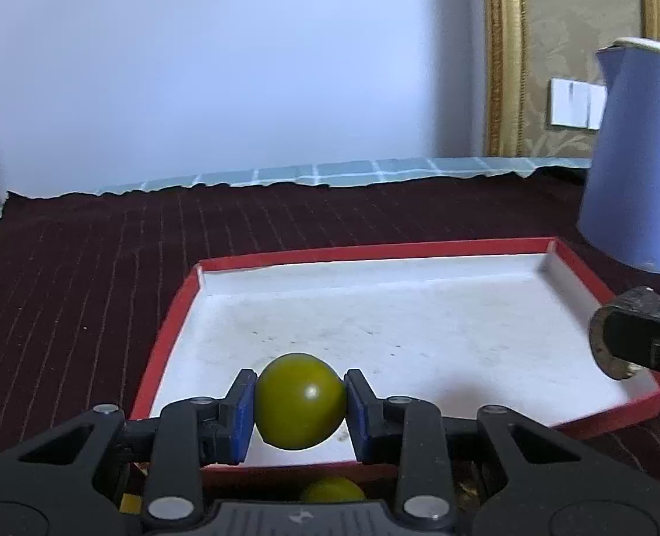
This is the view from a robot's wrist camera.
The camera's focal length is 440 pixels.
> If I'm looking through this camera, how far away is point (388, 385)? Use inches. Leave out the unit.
10.3
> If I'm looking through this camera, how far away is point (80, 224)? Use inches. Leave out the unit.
19.6
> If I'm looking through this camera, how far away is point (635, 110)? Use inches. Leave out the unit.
12.7
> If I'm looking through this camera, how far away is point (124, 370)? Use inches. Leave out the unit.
10.9
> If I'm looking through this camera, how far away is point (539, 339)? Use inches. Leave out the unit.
11.3
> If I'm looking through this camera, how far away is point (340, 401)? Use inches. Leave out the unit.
5.2
